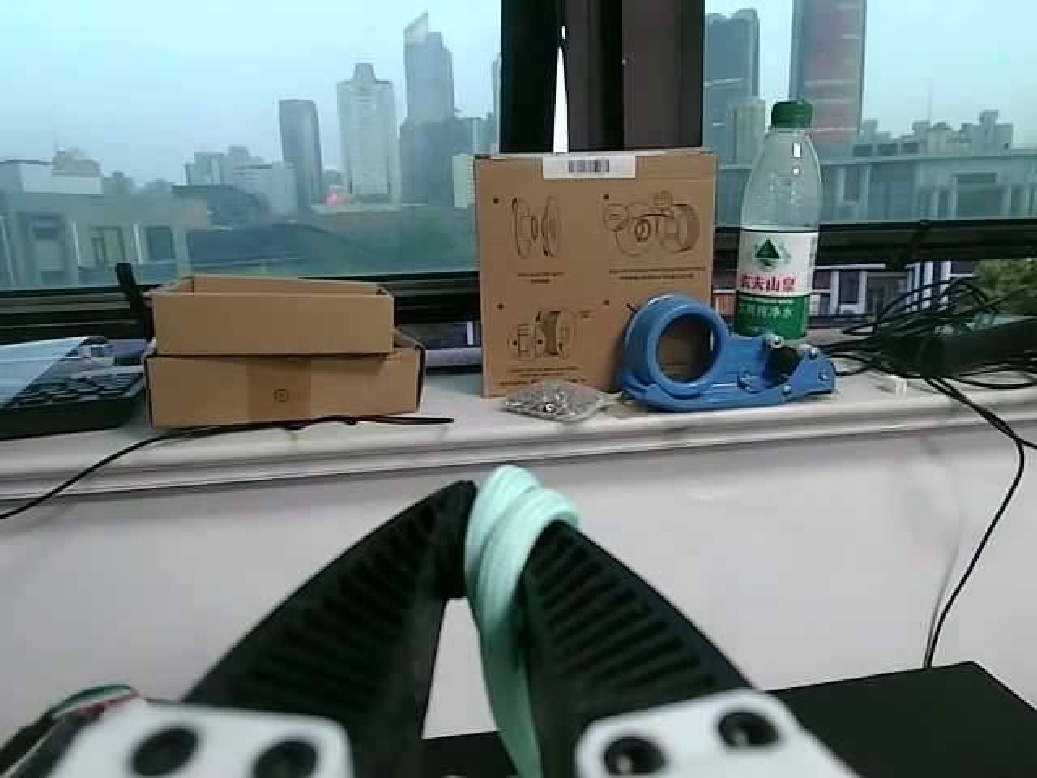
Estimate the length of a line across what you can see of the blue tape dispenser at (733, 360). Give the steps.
Actual size: about 11.2 cm
Edge pixels: (621, 346), (835, 373)
Apparent size = sqrt((835 - 621)^2 + (373 - 346)^2) = 216 px
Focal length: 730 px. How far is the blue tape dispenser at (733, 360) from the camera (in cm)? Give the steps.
Depth = focal length * actual size / apparent size = 730 * 11.2 / 216 = 37.9 cm
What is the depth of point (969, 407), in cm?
39.5
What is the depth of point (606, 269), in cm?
41.1
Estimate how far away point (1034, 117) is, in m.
0.65
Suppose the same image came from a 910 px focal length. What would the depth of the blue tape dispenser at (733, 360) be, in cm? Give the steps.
Depth = focal length * actual size / apparent size = 910 * 11.2 / 216 = 47.2 cm
